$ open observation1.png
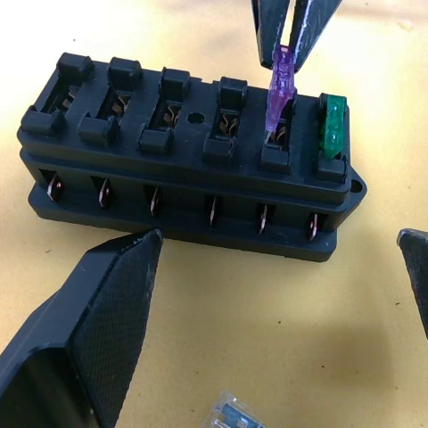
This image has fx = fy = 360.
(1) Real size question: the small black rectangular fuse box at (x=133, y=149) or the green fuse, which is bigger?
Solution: small black rectangular fuse box
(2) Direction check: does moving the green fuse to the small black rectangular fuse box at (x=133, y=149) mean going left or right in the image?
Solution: left
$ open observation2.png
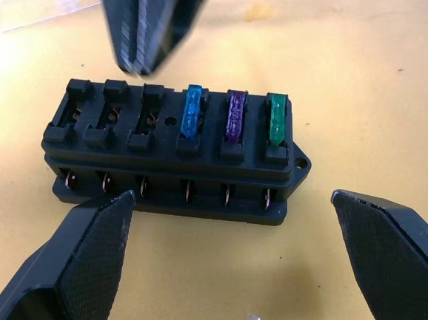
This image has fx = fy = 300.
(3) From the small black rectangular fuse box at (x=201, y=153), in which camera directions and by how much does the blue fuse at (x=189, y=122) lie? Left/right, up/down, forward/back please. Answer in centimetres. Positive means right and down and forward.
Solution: (-0.4, -1.1, +0.1)
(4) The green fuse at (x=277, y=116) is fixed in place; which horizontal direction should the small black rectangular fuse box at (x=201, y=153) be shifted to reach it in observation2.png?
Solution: right
